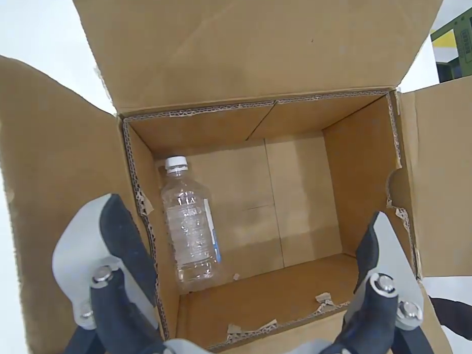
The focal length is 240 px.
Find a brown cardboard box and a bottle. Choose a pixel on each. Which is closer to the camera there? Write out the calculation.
Brown cardboard box: at (255, 55), depth ≈ 20.1 cm
Bottle: at (184, 199), depth ≈ 32.6 cm
Comparison: 20.1 < 32.6
Closer: brown cardboard box
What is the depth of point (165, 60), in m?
0.184
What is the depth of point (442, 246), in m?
0.276
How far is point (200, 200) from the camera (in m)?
0.335
